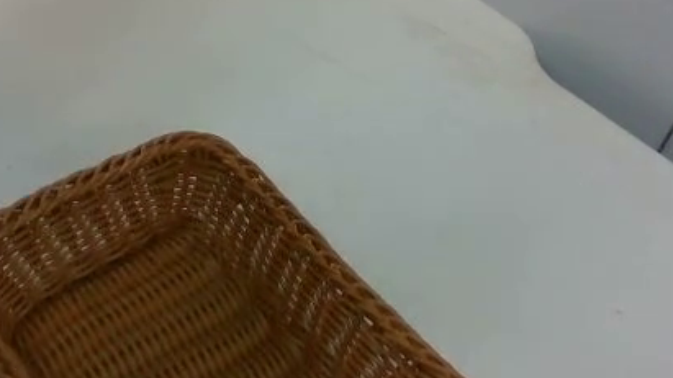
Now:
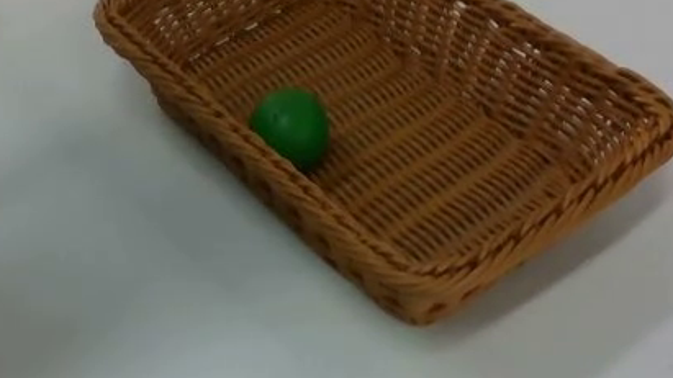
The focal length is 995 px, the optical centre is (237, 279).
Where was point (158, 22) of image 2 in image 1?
[6, 267]
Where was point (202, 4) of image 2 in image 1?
[58, 243]
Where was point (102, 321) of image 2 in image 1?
out of view
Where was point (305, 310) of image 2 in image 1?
out of view
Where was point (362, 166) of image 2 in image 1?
out of view
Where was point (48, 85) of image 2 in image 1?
out of view
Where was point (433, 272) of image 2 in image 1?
out of view
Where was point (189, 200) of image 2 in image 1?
out of view
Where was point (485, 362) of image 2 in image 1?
out of view
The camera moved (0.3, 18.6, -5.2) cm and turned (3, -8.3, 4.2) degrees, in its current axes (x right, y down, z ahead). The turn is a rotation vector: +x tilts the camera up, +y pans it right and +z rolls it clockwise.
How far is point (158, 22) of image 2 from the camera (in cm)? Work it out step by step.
Same point in image 1: (6, 267)
Lens distortion: small
Without the rotation = (6, 267) rotated by (-3, 8.3, -4.2) degrees = (155, 330)
Disparity in y = 330 - 22 = 308 px
Pixels from centre = 330 - 279 = 51 px
Depth = (focal length · move down - pixels from centre · move ahead) / disparity = (995 · 18.6 - 51 · (-5.2)) / 308 = (18507 - (-265.2)) / 308 = 18772.2 / 308 = 60.9 cm
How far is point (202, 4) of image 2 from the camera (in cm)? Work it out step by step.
Same point in image 1: (58, 243)
Lens distortion: small
Without the rotation = (58, 243) rotated by (-3, 8.3, -4.2) degrees = (204, 303)
Disparity in y = 303 - 4 = 299 px
Pixels from centre = 303 - 279 = 24 px
Depth = (focal length · move down - pixels from centre · move ahead) / disparity = (995 · 18.6 - 24 · (-5.2)) / 299 = (18507 - (-124.8)) / 299 = 18631.8 / 299 = 62.3 cm
